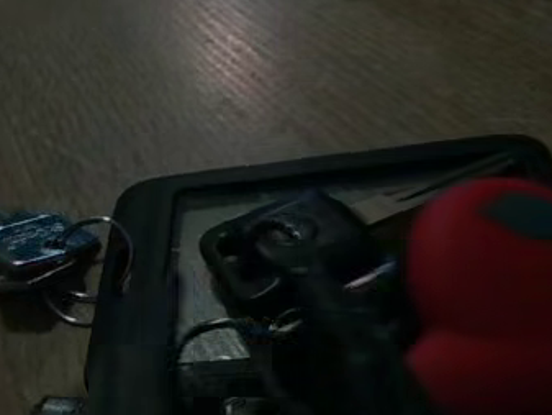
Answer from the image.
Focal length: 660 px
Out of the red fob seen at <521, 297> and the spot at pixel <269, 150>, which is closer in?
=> The red fob seen at <521, 297>.
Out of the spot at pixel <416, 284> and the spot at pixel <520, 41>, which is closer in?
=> The spot at pixel <416, 284>.
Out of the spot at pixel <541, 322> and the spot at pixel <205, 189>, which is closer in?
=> The spot at pixel <541, 322>.
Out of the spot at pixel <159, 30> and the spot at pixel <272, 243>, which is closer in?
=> The spot at pixel <272, 243>.
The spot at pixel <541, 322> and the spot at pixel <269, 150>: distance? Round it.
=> 10 cm.
